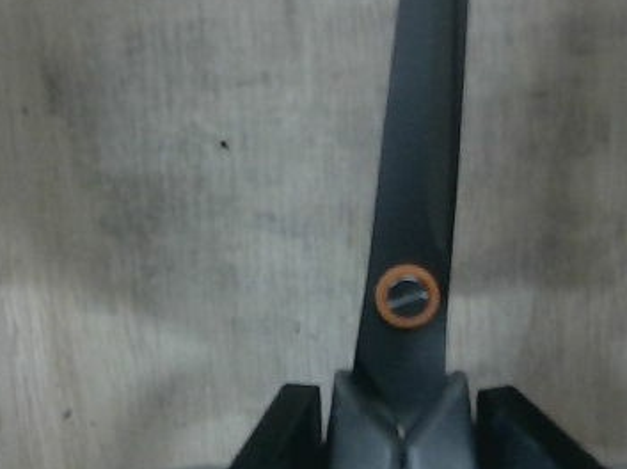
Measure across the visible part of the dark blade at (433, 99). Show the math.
Real span ≈ 1.2 cm
Opposite edges: (387, 97), (460, 101)
Span in pixels = sqrt((460 - 387)^2 + (101 - 97)^2) = 73 px
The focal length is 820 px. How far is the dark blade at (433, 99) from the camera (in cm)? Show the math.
Depth = focal length * real span / span in pixels = 820 * 1.2 / 73 = 13.5 cm
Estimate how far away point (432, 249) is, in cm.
13.6
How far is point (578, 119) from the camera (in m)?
0.161
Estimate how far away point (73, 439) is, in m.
0.177
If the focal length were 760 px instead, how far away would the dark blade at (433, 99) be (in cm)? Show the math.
Depth = focal length * real span / span in pixels = 760 * 1.2 / 73 = 12.5 cm
